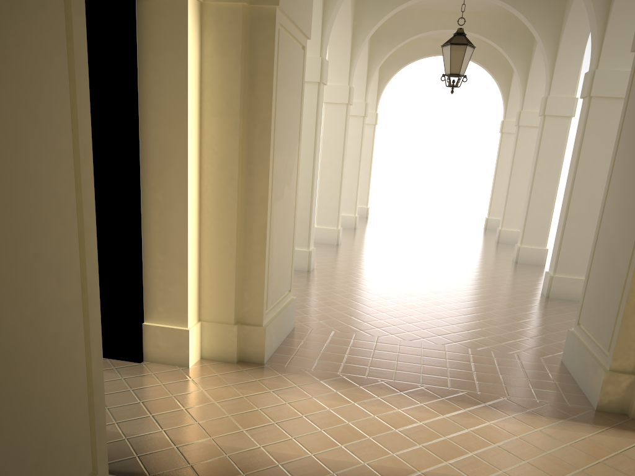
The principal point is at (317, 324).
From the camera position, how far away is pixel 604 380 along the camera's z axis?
214 inches

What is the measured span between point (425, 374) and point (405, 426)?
1.35 meters

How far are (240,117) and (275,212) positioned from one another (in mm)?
1053

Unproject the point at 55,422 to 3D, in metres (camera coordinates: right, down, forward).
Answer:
(-1.23, 0.46, 2.55)

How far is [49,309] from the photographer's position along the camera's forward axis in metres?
2.41

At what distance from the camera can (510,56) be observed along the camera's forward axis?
633 inches

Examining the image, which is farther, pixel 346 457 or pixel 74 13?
pixel 346 457

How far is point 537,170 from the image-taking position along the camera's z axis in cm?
1329

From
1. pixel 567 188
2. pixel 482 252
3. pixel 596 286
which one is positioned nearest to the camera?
pixel 596 286

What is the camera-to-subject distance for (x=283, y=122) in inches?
228

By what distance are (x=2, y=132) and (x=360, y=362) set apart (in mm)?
4794

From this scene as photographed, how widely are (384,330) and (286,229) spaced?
2.10 metres

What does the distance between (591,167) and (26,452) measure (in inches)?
396

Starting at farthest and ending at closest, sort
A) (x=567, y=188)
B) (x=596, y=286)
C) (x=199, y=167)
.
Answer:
(x=567, y=188)
(x=596, y=286)
(x=199, y=167)

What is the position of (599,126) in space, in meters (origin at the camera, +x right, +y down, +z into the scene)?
(4.89, -3.43, 9.41)

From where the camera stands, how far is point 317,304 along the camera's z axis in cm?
871

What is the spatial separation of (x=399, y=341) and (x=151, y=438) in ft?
12.4

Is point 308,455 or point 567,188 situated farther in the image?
point 567,188

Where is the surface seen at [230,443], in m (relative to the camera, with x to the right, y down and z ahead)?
(-0.70, 0.96, 4.40)

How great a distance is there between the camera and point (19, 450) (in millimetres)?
2324

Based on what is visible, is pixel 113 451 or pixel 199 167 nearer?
pixel 113 451

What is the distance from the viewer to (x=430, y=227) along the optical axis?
20.4m

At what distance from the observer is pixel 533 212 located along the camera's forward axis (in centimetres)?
1357
